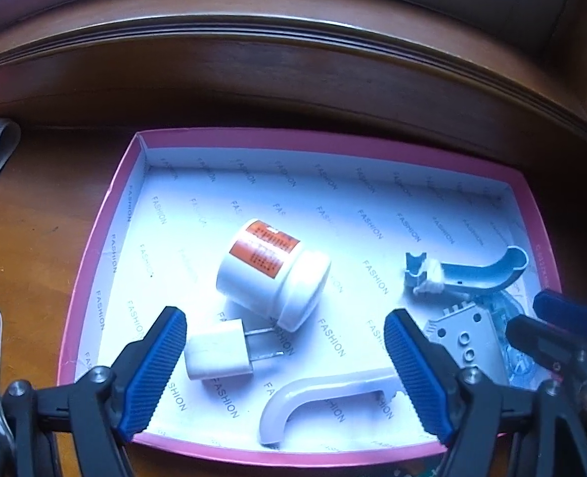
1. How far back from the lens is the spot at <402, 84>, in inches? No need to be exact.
6 in
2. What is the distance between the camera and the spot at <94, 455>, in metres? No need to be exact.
0.04 m
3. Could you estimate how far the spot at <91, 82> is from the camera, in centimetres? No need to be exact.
17 cm
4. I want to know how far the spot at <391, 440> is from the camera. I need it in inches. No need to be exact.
5 in
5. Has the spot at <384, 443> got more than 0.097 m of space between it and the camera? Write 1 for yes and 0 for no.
1
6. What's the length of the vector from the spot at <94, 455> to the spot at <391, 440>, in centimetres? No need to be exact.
14 cm
